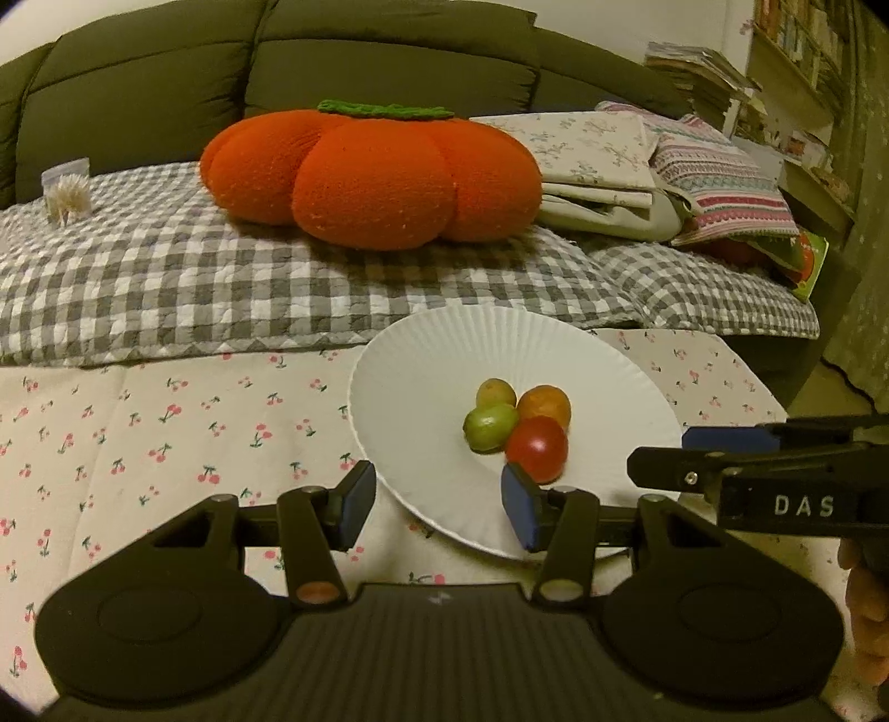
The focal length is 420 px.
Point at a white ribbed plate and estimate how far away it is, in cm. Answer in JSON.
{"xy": [415, 382], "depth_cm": 27.1}
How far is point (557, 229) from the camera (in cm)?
56.4
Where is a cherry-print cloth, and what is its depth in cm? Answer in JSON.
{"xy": [106, 452], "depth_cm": 20.3}
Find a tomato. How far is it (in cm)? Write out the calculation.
Position in the image: (538, 442)
Edges: (514, 428), (564, 465)
Apparent span = √((564 - 514)² + (465 - 428)²) = 62 px
True span ≈ 3.7 cm
Distance = focal length · true span / apparent span = 420 · 3.7 / 62 = 25.1 cm
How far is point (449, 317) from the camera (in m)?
0.313
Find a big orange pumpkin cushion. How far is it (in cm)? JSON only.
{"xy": [362, 176], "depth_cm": 27.9}
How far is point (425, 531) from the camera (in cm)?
21.0
